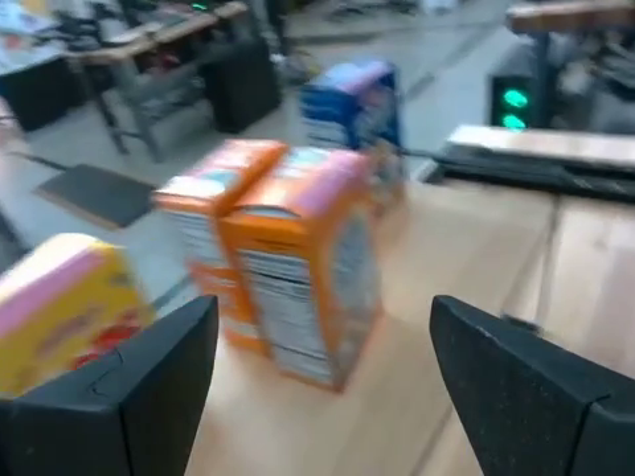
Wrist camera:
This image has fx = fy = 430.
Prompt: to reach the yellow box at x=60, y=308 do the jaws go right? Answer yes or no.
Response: No

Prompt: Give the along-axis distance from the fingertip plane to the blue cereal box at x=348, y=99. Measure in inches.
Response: 8.6 in

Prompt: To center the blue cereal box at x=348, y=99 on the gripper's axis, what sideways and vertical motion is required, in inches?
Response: 1.1 in to the right, 1.8 in up

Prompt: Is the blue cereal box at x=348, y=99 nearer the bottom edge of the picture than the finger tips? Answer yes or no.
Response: No

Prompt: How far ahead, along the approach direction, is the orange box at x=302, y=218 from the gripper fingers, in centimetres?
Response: 7.6 cm

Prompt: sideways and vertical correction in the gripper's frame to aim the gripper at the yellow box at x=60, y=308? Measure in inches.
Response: 4.3 in to the left, 1.3 in down

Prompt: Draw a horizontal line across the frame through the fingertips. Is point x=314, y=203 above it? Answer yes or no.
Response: Yes

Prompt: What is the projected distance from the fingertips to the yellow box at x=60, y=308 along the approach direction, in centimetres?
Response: 6.5 cm

